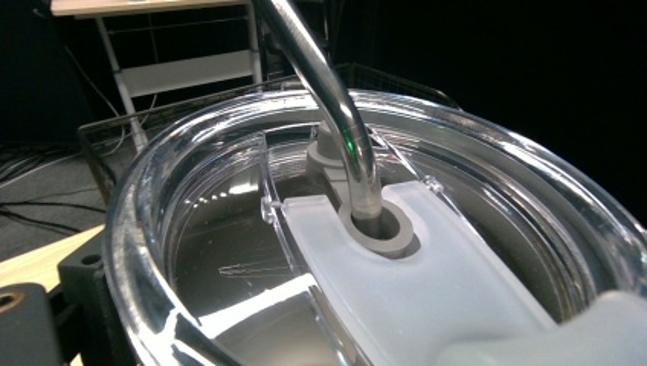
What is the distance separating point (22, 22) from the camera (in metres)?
1.316

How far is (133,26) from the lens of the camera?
1632 millimetres

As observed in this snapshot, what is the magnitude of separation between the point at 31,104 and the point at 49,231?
2.141 feet

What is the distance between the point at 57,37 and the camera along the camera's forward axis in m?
1.348

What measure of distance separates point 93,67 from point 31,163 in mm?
587

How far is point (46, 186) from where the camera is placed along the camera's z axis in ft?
5.001

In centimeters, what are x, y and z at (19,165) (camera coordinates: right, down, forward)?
(-152.4, -8.6, 164.9)

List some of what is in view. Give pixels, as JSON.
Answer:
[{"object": "frosted white slider", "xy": [426, 281]}, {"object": "clear lid", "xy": [189, 252]}, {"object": "grey round grommet", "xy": [377, 232]}, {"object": "bent metal straw", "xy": [328, 92]}]

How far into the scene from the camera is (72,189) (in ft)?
4.956

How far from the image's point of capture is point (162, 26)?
168.9 centimetres

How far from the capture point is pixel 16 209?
139.4 centimetres

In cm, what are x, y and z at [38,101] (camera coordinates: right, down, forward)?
(-130.2, -37.3, 150.7)

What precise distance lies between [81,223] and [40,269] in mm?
1192

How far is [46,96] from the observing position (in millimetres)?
1493
